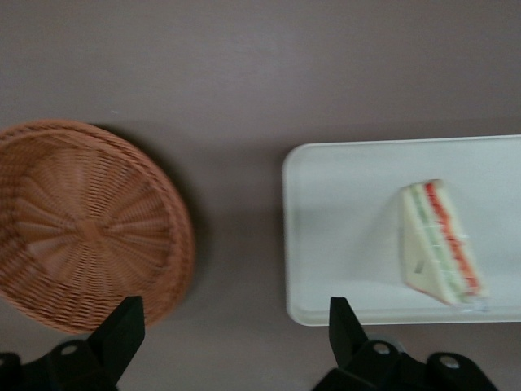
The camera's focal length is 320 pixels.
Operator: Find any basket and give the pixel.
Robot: 82,228
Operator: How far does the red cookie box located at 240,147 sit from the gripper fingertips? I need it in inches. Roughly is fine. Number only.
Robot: red cookie box not found
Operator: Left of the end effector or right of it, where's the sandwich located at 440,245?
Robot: right
